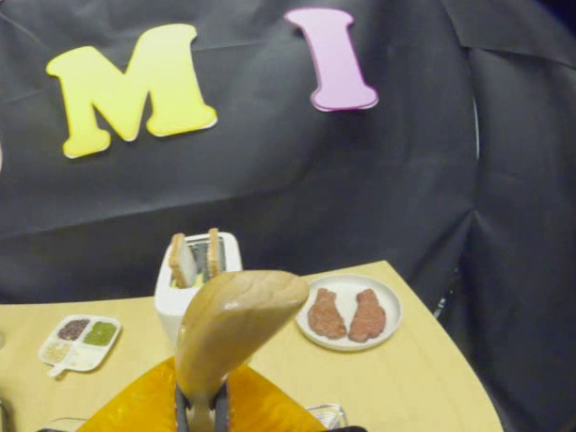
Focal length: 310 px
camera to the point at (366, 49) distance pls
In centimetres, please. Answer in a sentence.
The camera sees the point at (366, 49) at a depth of 65.2cm.
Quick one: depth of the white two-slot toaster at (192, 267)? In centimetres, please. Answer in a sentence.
The distance from the camera to the white two-slot toaster at (192, 267) is 45.6cm.
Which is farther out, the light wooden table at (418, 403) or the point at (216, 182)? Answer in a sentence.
In this photo, of the light wooden table at (418, 403) and the point at (216, 182), the more distant one is the point at (216, 182).
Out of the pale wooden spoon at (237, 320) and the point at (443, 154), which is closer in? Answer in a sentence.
Depth-wise, of the pale wooden spoon at (237, 320) and the point at (443, 154), the nearer is the pale wooden spoon at (237, 320).
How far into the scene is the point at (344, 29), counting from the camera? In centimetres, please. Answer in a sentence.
The scene depth at the point at (344, 29) is 62.2cm.
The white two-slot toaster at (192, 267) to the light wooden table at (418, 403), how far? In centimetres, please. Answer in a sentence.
As the crow flies, the white two-slot toaster at (192, 267) to the light wooden table at (418, 403) is 43.8cm.
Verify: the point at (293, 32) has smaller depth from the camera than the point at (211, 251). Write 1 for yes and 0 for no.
0
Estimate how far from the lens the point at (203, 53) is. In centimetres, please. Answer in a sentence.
The depth of the point at (203, 53) is 57.9cm.
